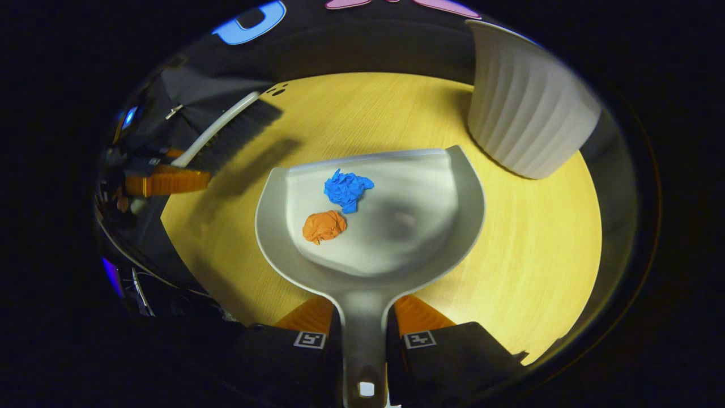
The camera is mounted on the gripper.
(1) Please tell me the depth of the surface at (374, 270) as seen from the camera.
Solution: I'd say 0.139 m.
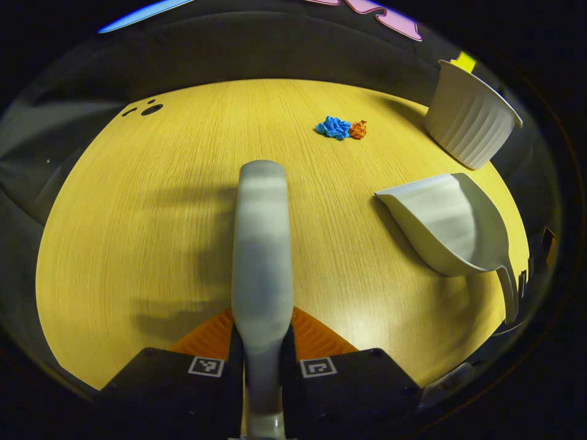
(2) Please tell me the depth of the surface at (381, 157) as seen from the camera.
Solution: I'd say 0.249 m.
